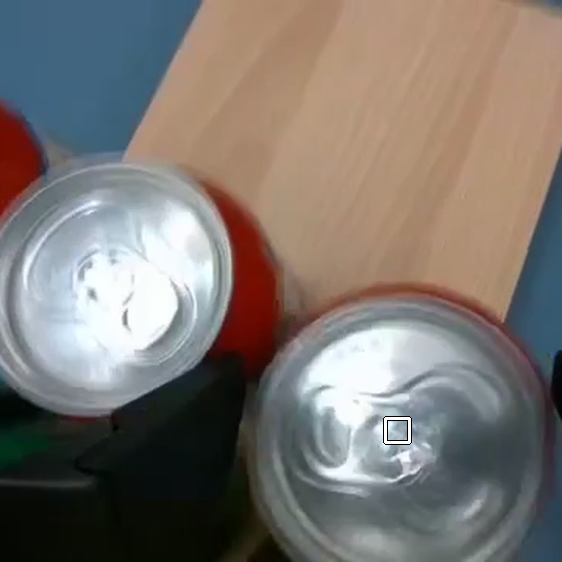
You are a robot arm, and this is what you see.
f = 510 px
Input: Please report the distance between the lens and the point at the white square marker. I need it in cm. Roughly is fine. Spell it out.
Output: Ten centimetres.
